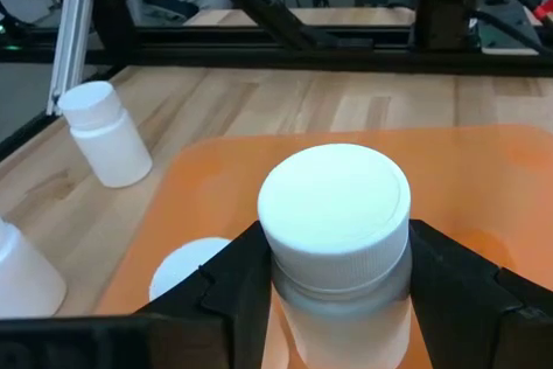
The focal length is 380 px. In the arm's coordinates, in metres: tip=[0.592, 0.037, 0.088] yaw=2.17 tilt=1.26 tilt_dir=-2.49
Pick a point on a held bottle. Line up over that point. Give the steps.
Held bottle: at (336, 259)
Going straight down, the gripper lands at: (346, 241)
Gap right in the picture ≈ -0.002 m
Gap up in the picture ≈ -0.014 m
Picture right, in the arm's axes = (cos(yaw), sin(yaw)) = (cos(2.17), sin(2.17)) = (-0.564, 0.826)
Picture up, in the arm's axes = (-sin(yaw), cos(yaw)) = (-0.826, -0.564)
Move = gap right · picture right + gap up · picture up = -0.002 · (-0.564, 0.826) + (-0.014) · (-0.826, -0.564) = (0.013, 0.006) m
New position = tip + move = (0.592, 0.037) + (0.013, 0.006) = (0.605, 0.043) m
Distance to move = √(0.013² + 0.006²) = 0.014 m
Lined up to begin with (within 0.02 m)? 0.014 < 0.02, so yes
